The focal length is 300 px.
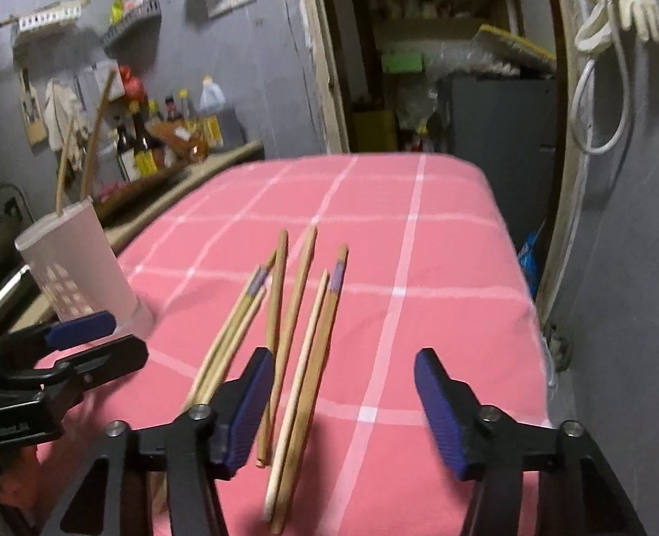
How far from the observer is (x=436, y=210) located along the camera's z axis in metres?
0.298

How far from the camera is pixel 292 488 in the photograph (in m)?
0.114

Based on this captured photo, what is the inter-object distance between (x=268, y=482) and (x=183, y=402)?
0.085 m

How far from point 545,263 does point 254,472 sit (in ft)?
3.572

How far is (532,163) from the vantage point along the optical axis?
936 millimetres

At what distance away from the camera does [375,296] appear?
22.2 cm

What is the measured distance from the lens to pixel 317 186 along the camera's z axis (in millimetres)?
394

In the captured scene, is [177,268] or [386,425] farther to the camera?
[177,268]

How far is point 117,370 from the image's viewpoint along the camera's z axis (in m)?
0.118

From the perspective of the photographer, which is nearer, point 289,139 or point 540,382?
point 540,382

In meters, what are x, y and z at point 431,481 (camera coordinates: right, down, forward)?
(0.045, 0.097, 0.107)

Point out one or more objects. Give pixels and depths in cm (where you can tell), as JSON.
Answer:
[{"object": "counter", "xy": [196, 168], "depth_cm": 74.8}, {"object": "hose", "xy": [625, 82]}, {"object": "open doorway", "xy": [442, 70], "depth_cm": 97.6}]

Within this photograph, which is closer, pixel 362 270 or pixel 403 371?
pixel 403 371

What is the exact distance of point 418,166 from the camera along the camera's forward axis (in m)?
0.405

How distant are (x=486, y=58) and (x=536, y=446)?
1296 millimetres

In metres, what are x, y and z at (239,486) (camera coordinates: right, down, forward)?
(-0.046, 0.109, 0.119)

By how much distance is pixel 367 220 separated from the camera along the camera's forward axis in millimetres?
307

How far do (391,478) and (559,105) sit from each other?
38.69 inches
